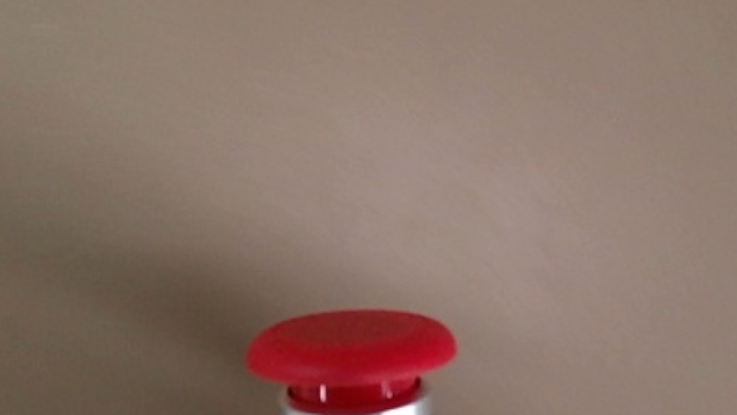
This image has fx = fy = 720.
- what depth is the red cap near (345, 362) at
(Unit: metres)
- Close to 0.125 m.
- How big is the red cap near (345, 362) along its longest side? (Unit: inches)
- It comes to about 1.4 in.
